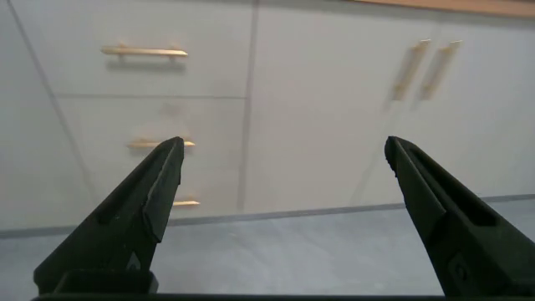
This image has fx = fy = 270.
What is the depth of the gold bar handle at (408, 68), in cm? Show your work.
Actual size ≈ 14.9 cm
Endpoints: (395, 98), (422, 40)
Apparent size = sqrt((422 - 395)^2 + (98 - 40)^2) = 64 px
Distance from the camera = focal length * actual size / apparent size = 270 * 14.9 / 64 = 62.9 cm
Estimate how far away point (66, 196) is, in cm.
74.0
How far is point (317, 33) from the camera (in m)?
0.536
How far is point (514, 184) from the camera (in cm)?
113.0
